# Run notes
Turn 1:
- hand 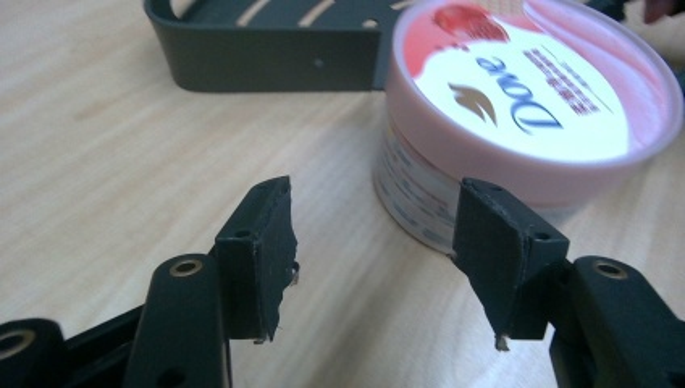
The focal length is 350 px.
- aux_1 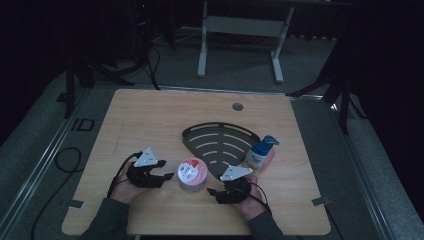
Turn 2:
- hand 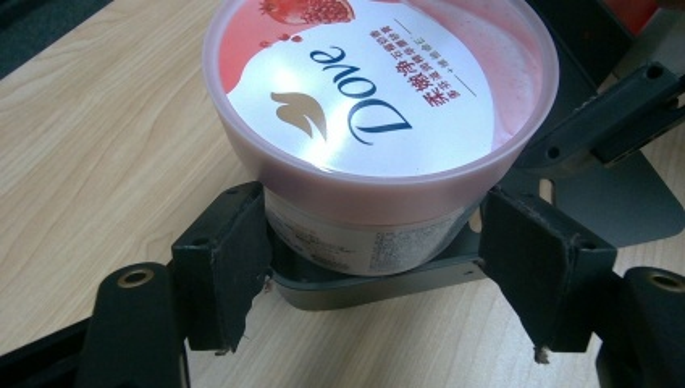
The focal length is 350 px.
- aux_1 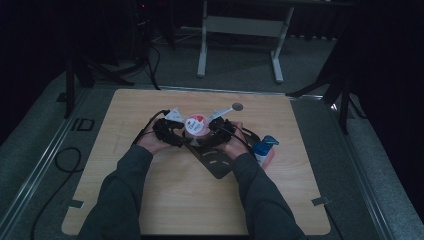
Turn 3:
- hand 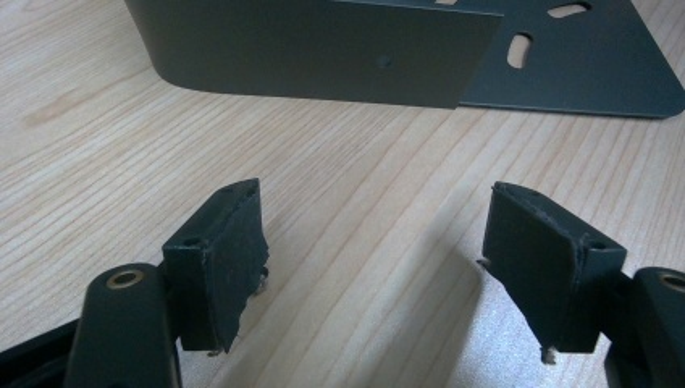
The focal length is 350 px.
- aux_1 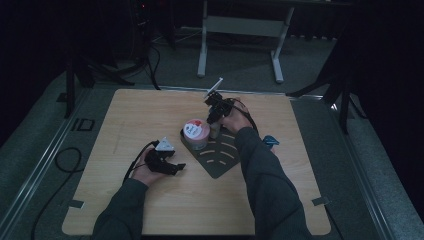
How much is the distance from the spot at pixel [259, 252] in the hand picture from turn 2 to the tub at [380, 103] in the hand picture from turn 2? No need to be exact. approx. 0.05 m
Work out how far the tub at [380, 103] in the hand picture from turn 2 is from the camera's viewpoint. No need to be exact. approx. 0.08 m
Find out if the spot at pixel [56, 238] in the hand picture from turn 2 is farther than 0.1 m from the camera yes
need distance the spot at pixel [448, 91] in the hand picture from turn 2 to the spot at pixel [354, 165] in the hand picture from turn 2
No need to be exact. approx. 0.03 m
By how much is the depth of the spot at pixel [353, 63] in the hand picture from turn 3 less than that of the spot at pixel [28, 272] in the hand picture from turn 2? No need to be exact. 0.06 m
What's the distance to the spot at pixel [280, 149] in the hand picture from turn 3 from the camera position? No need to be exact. approx. 0.12 m
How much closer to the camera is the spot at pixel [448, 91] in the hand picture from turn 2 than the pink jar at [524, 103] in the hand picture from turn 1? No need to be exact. 0.03 m
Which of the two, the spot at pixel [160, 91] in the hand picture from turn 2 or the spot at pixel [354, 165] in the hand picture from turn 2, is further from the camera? the spot at pixel [160, 91] in the hand picture from turn 2
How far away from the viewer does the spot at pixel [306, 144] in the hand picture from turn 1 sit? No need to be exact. approx. 0.19 m
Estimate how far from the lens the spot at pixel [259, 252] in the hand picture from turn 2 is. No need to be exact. approx. 0.09 m
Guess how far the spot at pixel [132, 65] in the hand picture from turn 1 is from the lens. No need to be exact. approx. 0.21 m
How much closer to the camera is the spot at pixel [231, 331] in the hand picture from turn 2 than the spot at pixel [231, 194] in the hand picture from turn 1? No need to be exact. 0.09 m
